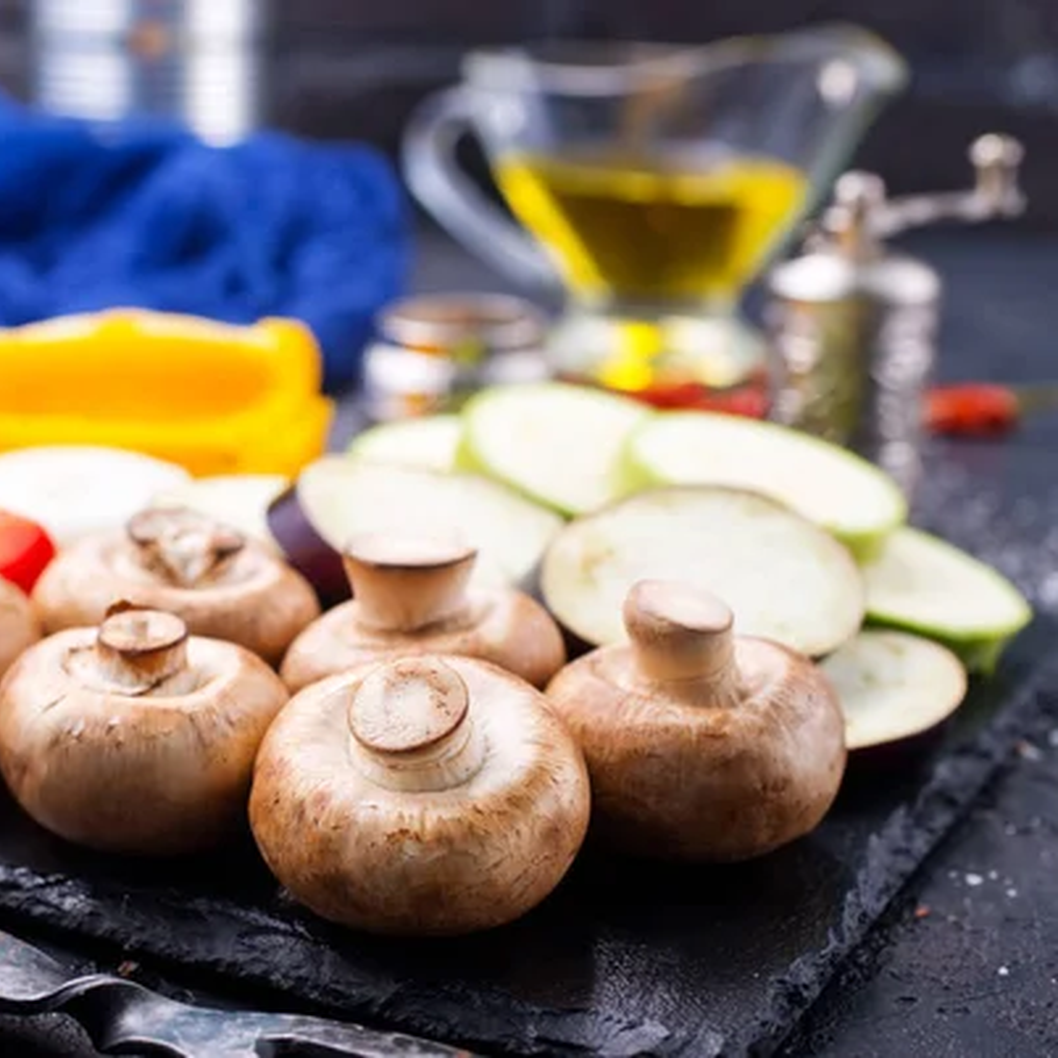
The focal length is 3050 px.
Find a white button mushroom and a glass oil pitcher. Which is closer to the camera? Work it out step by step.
White button mushroom: at (419, 796), depth ≈ 47.5 cm
Glass oil pitcher: at (651, 185), depth ≈ 78.5 cm
Depths: 47.5 < 78.5
Answer: white button mushroom
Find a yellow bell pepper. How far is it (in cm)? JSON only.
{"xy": [85, 390], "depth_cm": 69.6}
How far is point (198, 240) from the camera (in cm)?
87.2
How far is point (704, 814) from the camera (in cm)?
49.4
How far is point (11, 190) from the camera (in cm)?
89.4
